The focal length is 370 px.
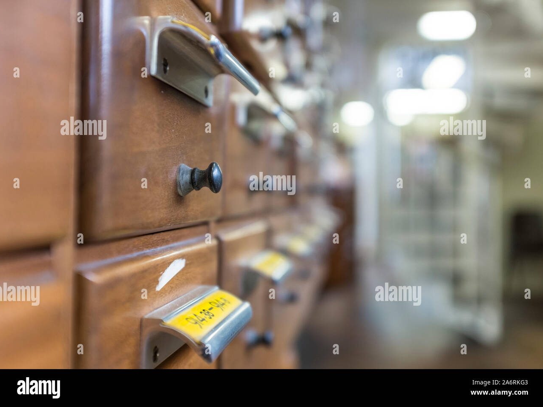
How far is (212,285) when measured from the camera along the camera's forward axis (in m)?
0.35

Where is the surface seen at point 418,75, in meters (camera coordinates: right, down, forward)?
(1.37, -1.19, 3.43)

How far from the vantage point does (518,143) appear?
2.59 m

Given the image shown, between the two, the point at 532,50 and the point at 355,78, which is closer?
the point at 532,50

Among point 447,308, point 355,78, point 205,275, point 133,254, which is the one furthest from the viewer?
point 355,78

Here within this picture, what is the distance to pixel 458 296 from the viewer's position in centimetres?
230

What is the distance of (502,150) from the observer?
2603mm

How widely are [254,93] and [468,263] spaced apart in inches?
90.9

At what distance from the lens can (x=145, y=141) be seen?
0.23 meters

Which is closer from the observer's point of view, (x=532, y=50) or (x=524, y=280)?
(x=532, y=50)

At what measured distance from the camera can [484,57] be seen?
2.18 meters

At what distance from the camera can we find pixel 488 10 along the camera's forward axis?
6.06 ft

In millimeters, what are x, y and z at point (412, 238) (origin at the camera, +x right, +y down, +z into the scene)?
(1271, 312, 3321)

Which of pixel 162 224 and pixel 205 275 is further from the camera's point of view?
pixel 205 275

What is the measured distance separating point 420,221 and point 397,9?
1.77 m

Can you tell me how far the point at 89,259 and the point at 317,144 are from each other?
1.24 metres

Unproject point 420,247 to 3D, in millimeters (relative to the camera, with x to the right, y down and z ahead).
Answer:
(1288, 382, 3201)

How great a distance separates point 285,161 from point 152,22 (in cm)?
53

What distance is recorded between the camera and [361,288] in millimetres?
2578

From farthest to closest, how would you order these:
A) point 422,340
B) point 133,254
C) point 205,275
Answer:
point 422,340, point 205,275, point 133,254

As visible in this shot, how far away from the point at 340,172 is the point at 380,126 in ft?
5.92

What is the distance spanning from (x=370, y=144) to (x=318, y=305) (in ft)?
7.87

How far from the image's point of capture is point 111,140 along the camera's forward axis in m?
0.20
